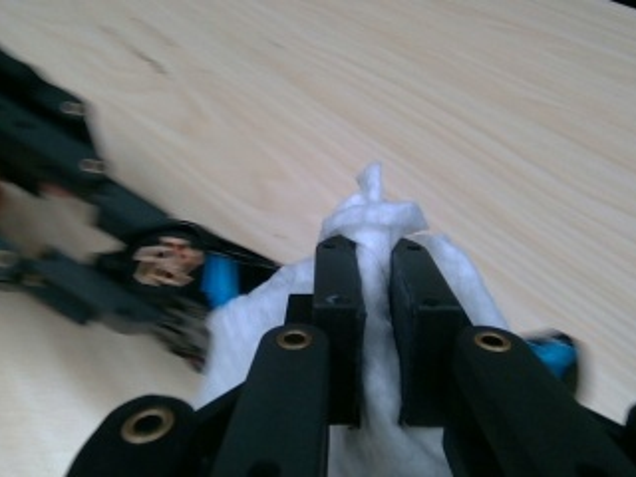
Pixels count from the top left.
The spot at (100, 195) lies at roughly 13 centimeters from the camera.
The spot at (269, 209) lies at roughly 22 centimeters from the camera.
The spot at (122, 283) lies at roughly 13 centimeters from the camera.
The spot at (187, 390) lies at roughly 17 centimeters from the camera.
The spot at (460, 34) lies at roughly 33 centimeters from the camera.
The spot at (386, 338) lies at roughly 9 centimeters from the camera.
